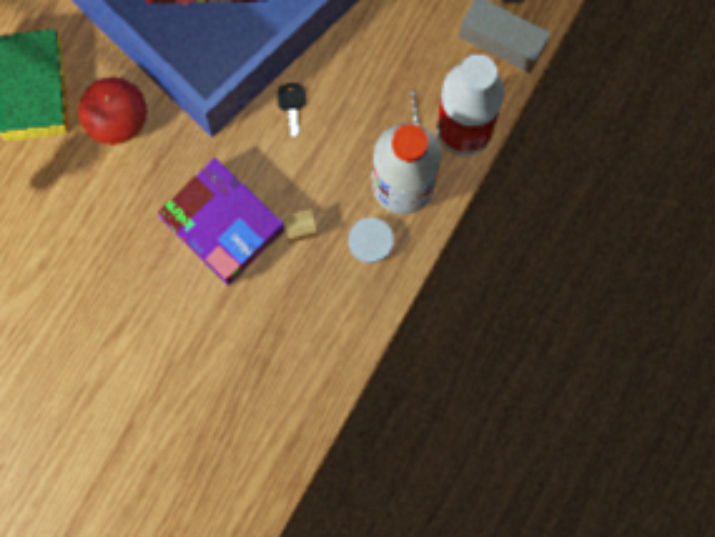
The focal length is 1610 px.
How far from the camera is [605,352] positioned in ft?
7.878

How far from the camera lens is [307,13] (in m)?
1.427

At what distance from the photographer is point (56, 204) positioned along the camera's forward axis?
1466mm

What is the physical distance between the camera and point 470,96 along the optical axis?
1344 millimetres

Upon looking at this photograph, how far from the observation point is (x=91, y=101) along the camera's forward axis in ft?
4.693

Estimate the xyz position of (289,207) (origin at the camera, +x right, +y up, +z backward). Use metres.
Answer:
(-0.062, 0.056, -1.467)

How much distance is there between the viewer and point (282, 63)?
1.472 meters

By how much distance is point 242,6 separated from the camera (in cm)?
150.4

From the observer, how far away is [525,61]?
1.474 meters

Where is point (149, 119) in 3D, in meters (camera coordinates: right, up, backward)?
(-0.192, 0.138, -1.484)

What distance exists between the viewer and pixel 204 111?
4.617 feet
